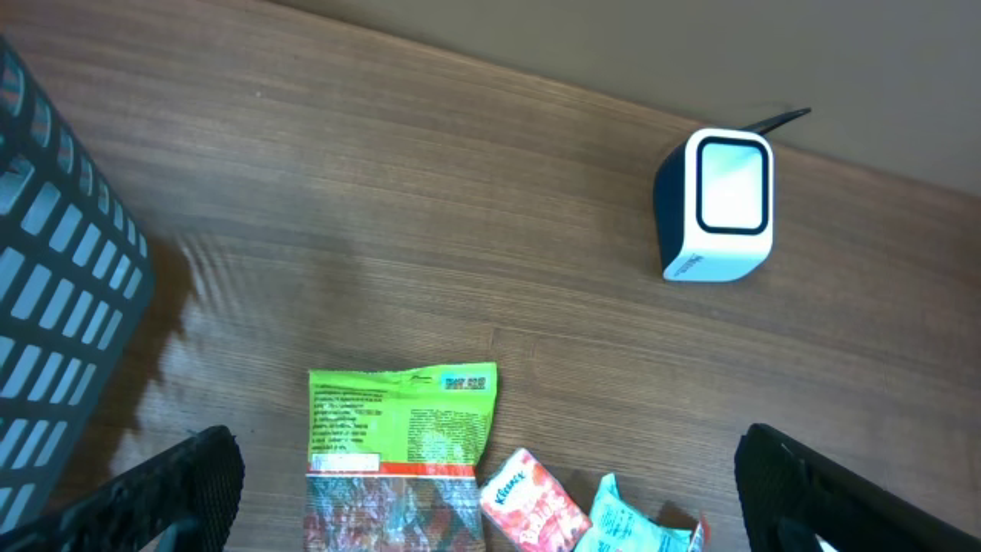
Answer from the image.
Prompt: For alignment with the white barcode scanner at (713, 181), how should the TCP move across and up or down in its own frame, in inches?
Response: 7.6 inches to the right, 1.7 inches down

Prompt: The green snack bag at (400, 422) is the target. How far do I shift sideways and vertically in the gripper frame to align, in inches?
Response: 2.6 inches to the left, 7.2 inches down

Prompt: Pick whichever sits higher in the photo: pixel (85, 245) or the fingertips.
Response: pixel (85, 245)

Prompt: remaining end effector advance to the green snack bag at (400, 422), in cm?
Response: 20.9 centimetres

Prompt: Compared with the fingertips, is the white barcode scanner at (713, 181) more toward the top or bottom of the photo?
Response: top

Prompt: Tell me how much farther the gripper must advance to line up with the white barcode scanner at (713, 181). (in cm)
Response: 35.2 centimetres

